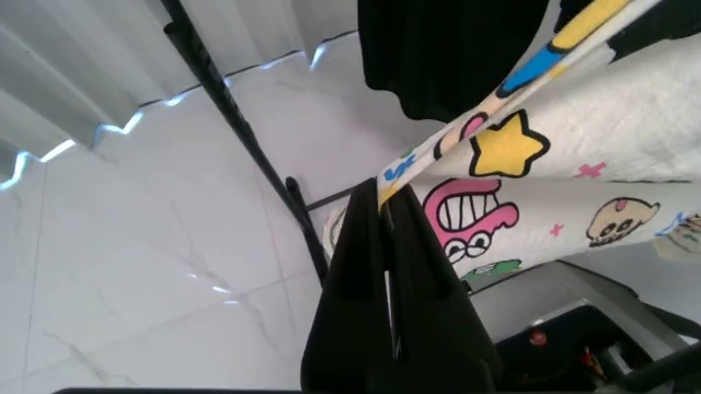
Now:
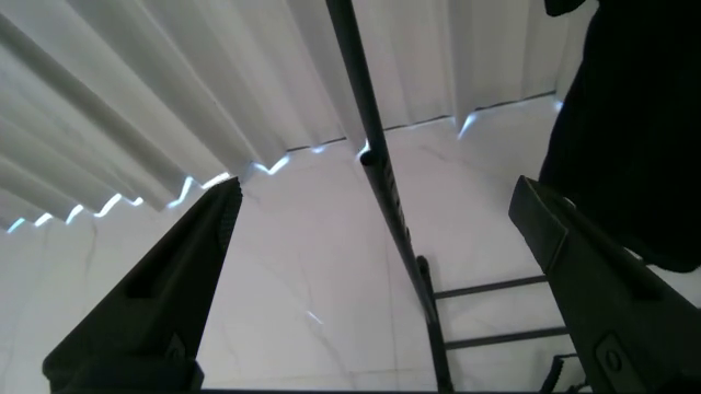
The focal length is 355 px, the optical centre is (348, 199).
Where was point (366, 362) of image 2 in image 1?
[254, 282]
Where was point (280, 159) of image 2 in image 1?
[133, 116]
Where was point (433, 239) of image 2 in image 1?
[299, 162]
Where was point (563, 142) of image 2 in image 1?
[364, 27]
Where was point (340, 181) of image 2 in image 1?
[202, 127]
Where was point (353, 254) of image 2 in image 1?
[226, 191]
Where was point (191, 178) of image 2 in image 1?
[25, 153]
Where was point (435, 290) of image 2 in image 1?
[307, 203]
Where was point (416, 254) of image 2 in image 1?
[283, 176]
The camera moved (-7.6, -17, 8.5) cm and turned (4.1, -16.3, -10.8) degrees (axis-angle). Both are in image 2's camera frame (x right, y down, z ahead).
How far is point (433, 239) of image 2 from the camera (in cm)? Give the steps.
Match in image 1: (299, 162)
Lens distortion: small
With the camera's turn undone = (299, 162) rotated by (-4.1, 16.3, 10.8) degrees = (406, 189)
Shift in y = 189 − 239 = -50 px
Pixels from centre = 189 − 199 = -10 px
Depth = (focal length × move down − pixels from centre × move ahead) ÷ shift = (355 × (-17) − (-10) × 8.5) ÷ (-50) = (-6035 − (-85)) ÷ (-50) = -5950 ÷ (-50) = 119.0 cm
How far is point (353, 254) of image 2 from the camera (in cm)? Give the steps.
Match in image 1: (226, 191)
Lens distortion: small
With the camera's turn undone = (226, 191) rotated by (-4.1, 16.3, 10.8) degrees = (332, 204)
Shift in y = 204 − 254 = -50 px
Pixels from centre = 204 − 199 = 5 px
Depth = (focal length × move down − pixels from centre × move ahead) ÷ shift = (355 × (-17) − 5 × 8.5) ÷ (-50) = (-6035 − 42.5) ÷ (-50) = -6077.5 ÷ (-50) = 121.5 cm
